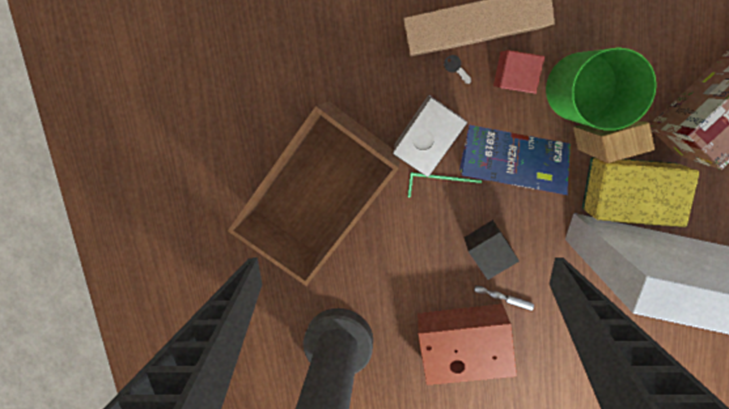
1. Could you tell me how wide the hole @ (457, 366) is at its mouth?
1.9cm
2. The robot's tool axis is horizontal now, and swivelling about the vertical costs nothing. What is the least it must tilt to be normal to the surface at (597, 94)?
90°
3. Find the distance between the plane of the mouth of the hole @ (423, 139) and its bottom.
0.7cm
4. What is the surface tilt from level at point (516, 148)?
29°
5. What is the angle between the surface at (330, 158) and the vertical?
90°
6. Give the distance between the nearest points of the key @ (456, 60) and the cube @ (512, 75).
2.6cm
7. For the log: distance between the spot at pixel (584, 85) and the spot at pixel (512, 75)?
9.6cm
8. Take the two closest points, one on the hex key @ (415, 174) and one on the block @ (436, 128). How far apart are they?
1.1cm
